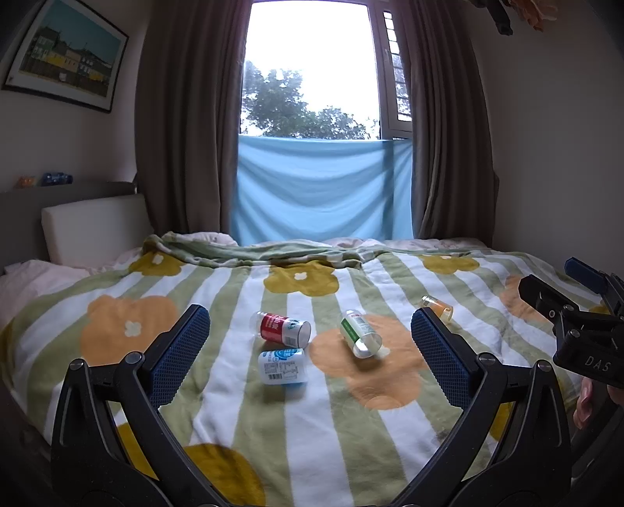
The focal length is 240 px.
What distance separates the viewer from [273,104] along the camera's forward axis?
1.231 meters

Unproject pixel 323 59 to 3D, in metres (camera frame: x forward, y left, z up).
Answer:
(1.203, -0.073, 1.135)

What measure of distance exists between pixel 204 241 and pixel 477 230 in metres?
1.504

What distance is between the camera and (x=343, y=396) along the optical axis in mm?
330

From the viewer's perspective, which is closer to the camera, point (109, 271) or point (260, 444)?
point (260, 444)

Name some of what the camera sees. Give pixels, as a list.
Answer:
- window (312, 70)

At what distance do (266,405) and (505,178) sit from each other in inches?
61.26

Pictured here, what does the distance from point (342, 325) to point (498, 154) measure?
141.3 cm

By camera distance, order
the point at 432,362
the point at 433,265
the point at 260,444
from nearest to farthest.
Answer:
the point at 432,362
the point at 260,444
the point at 433,265

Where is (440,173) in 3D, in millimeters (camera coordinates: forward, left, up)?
(1160, -710, 370)

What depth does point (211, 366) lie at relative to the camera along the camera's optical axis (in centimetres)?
38.6

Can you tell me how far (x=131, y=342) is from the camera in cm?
36.7

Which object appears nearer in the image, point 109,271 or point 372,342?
point 372,342

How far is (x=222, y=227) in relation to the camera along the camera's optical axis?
1205 mm

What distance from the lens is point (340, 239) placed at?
3.868 feet

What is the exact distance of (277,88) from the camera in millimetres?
1213

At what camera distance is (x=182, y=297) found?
0.585 metres

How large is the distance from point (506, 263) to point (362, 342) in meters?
0.687
